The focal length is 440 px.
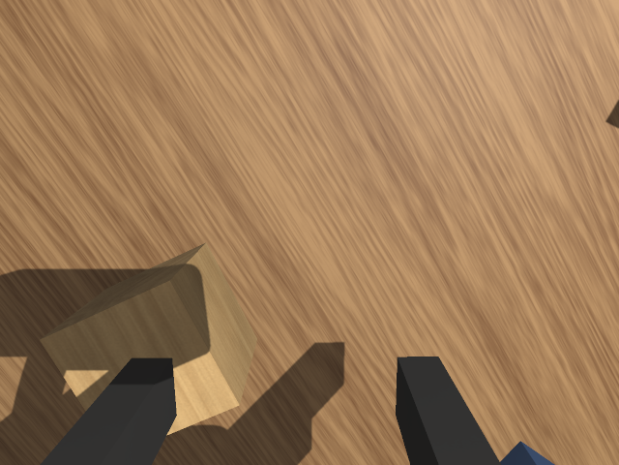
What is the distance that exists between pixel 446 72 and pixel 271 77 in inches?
2.79

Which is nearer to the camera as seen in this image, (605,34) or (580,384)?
(605,34)

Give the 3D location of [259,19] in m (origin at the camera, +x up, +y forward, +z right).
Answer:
(0.084, 0.174, -0.020)

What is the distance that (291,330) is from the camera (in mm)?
204

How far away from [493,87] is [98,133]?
0.164m

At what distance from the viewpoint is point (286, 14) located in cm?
17.4

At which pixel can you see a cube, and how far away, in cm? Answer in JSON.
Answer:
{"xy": [162, 324], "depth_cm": 14.8}

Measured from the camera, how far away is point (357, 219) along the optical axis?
0.192 metres

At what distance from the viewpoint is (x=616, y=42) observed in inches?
6.88

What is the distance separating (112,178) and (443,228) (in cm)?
14.4

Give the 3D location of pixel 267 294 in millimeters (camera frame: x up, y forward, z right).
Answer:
(-28, 200, -19)

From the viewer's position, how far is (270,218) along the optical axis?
0.630 ft

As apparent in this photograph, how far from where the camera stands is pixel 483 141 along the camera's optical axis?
0.184 meters

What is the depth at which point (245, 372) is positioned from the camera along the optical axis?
0.173 m

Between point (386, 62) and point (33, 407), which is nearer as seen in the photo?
point (386, 62)

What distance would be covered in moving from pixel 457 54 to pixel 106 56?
0.141m

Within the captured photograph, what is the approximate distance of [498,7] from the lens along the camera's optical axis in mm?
172
